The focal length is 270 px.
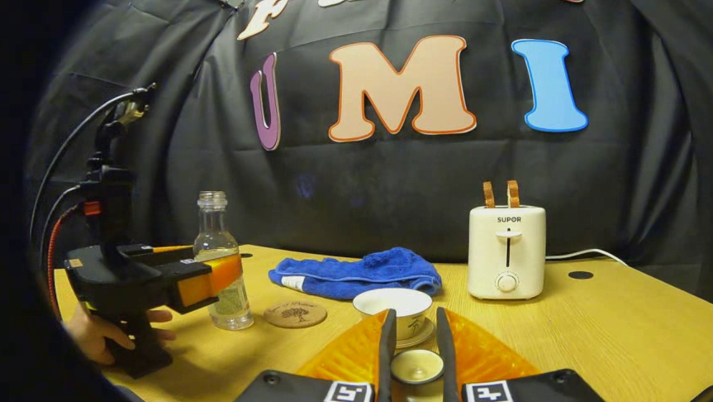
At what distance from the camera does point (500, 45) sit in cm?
50.2

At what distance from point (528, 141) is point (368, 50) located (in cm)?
51.4

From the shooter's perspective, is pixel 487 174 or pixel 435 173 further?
pixel 435 173

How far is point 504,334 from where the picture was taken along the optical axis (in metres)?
0.25

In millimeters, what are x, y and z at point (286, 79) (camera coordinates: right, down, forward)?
(-249, -432, 750)

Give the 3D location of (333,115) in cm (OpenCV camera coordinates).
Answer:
(-7.2, -26.3, 68.7)

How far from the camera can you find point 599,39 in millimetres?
358

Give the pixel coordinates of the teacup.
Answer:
(396, 308)

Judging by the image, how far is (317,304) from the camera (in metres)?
0.41

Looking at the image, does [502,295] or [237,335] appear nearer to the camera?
[237,335]

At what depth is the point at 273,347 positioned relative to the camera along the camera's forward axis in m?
0.27

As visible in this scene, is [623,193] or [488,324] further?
[623,193]

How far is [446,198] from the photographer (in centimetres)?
60.7

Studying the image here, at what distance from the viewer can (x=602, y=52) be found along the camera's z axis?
0.36m

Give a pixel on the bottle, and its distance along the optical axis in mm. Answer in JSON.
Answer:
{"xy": [233, 306], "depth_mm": 304}

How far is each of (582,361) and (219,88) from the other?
1.29m

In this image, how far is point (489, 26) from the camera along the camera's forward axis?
0.51m

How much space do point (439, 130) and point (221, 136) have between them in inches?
31.26

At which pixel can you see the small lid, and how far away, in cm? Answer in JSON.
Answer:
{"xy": [417, 366], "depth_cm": 10.0}

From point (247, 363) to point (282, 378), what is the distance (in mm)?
236
